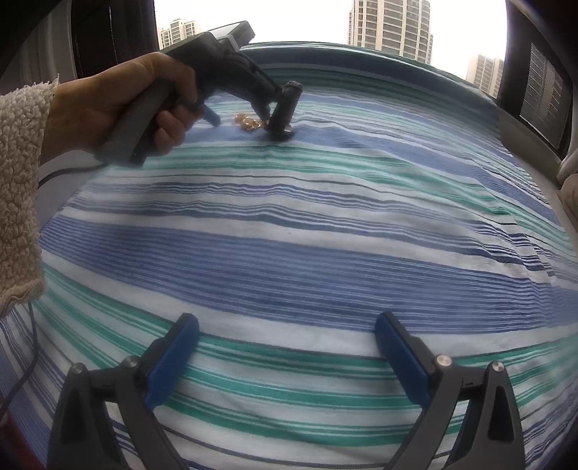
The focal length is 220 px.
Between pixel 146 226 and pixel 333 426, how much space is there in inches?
7.59

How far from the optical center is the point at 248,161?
0.212 metres

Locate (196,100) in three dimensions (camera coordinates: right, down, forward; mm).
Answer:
(-83, -136, 158)

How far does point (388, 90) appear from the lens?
0.409 meters

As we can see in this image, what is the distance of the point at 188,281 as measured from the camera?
12.9 cm

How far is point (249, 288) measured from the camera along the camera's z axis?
0.128 meters

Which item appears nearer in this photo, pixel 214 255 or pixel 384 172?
pixel 214 255

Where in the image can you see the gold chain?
(249, 123)

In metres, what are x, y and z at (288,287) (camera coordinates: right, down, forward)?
(0.000, 0.023, 0.128)

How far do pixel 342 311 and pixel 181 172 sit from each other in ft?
0.658

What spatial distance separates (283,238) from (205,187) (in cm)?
9.3

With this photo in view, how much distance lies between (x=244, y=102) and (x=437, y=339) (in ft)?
1.478

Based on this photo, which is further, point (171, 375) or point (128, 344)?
point (128, 344)

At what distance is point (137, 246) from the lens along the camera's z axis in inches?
5.75

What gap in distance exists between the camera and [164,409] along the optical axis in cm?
8.1

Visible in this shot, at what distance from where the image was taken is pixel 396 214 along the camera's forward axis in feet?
0.548

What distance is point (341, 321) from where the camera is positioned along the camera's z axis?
0.116 meters

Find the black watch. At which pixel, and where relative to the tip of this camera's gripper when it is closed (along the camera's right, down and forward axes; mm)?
(283, 112), offset (-6, -195, 95)

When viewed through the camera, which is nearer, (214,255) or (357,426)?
(357,426)
